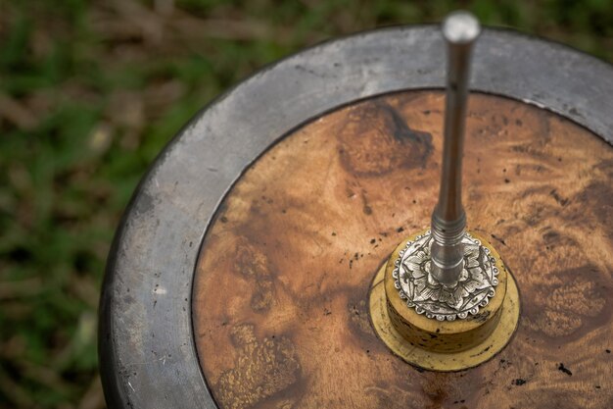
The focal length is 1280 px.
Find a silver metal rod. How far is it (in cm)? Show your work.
Pixel: (452, 151)
Opposite edges: (445, 284), (462, 12)
Span in pixels = √((462 - 445)² + (284 - 12)²) = 273 px
True span ≈ 8.3 cm
Depth = focal length · true span / span in pixels = 1280 · 8.3 / 273 = 38.9 cm
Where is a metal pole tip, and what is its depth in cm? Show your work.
Pixel: (461, 27)
Opposite edges: (443, 27), (480, 27)
Span in pixels = 480 - 443 = 37 px
True span ≈ 1.0 cm
Depth = focal length · true span / span in pixels = 1280 · 1.0 / 37 = 34.6 cm
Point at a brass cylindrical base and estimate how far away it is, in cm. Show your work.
Pixel: (443, 334)
Opposite edges: (372, 319), (515, 327)
Span in pixels = √((515 - 372)² + (327 - 319)²) = 143 px
True span ≈ 4.9 cm
Depth = focal length · true span / span in pixels = 1280 · 4.9 / 143 = 43.9 cm
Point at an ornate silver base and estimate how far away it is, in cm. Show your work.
Pixel: (439, 292)
Opposite edges: (393, 276), (496, 283)
Span in pixels = √((496 - 393)² + (283 - 276)²) = 103 px
True span ≈ 3.5 cm
Depth = focal length · true span / span in pixels = 1280 · 3.5 / 103 = 43.5 cm
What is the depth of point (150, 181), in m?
0.491
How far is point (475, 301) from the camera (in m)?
0.430
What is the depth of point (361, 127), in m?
0.500
